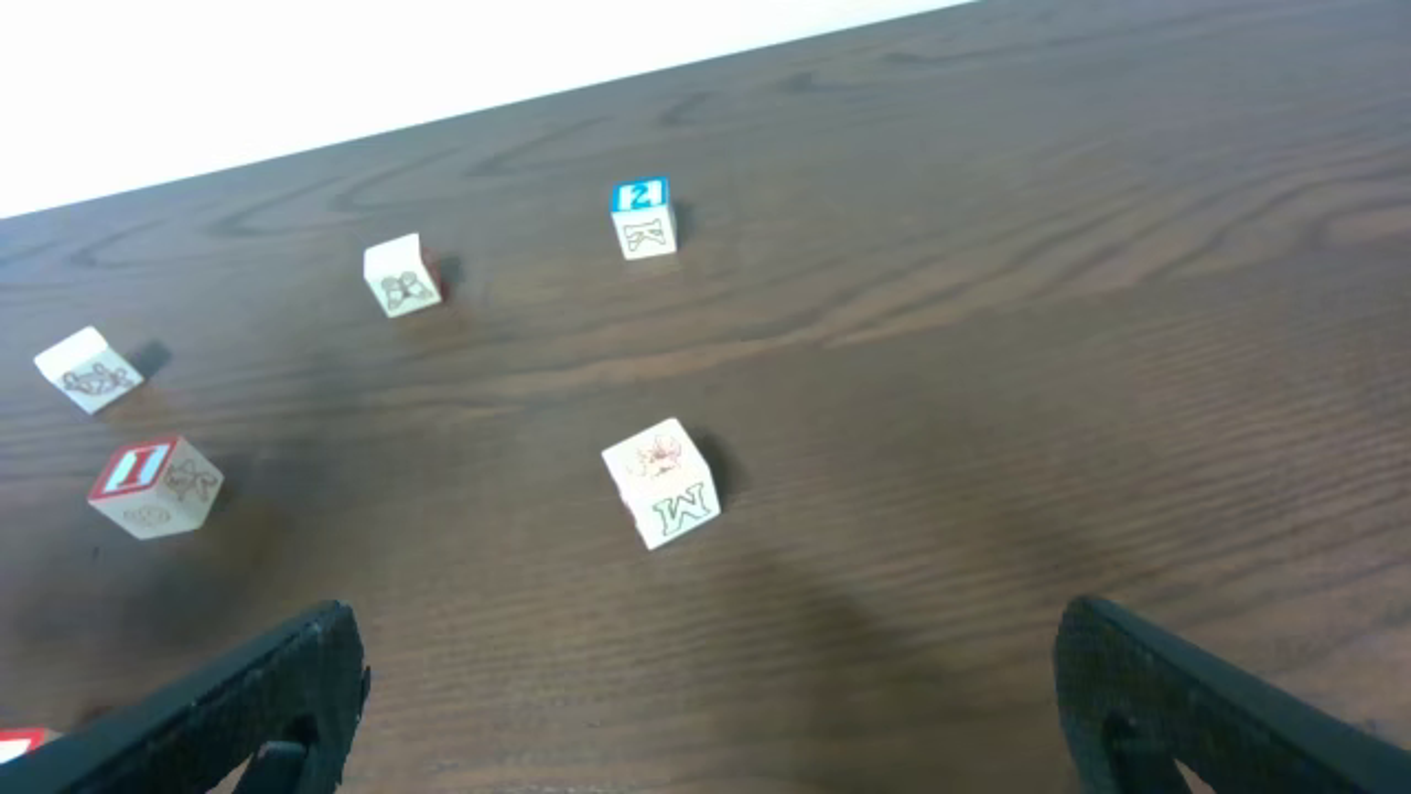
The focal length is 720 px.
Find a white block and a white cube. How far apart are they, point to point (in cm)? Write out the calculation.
White block: at (91, 373), depth ≈ 37.2 cm
White cube: at (644, 219), depth ≈ 37.2 cm
Difference across the image ≈ 30.2 cm
Depth difference = 37.2 − 37.2 = 0.0 cm
Total distance = √(difference across the image² + depth difference²) = √(30.2² + 0.0²) = 30.2 cm
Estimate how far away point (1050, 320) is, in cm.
30.8
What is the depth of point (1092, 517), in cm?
24.2
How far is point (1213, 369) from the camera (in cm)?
27.6
